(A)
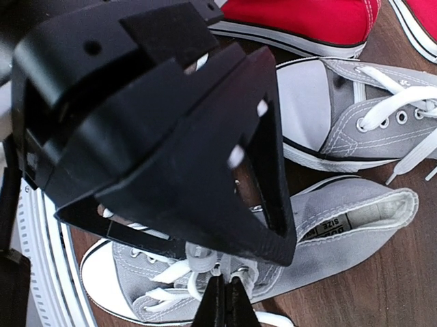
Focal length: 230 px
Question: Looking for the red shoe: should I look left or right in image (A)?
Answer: right

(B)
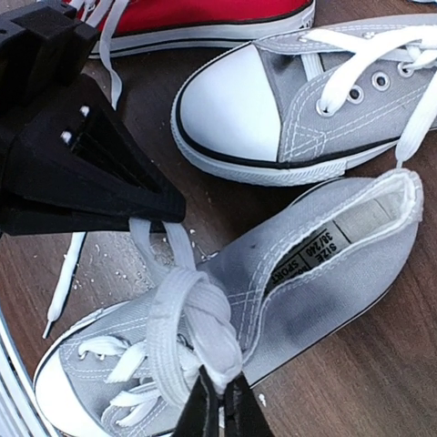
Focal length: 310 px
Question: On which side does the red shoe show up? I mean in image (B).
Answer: left

